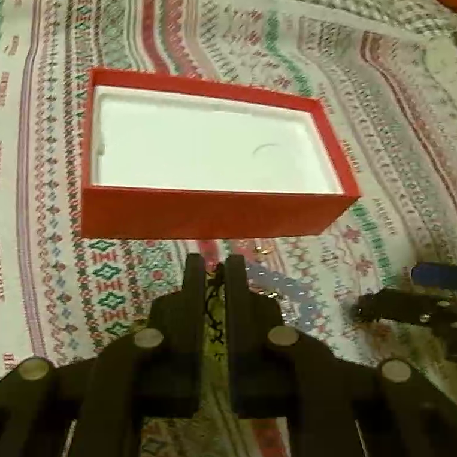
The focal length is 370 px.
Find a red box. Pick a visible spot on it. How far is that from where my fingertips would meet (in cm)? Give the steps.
Where the fingertips would meet: pixel (212, 270), depth ≈ 13.1 cm
Red box: pixel (211, 210), depth ≈ 20.9 cm
Ahead = object depth − fingertip depth = 20.9 − 13.1 = 7.8 cm
Right of the fingertips ≈ -0.1 cm
Down from the fingertips ≈ -1.4 cm
Distance = √(ahead² + right² + down²) = √(7.8² + (-0.1)² + (-1.4)²) = 7.9 cm
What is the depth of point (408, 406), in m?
0.054
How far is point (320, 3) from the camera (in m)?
0.478
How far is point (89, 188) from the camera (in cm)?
17.0
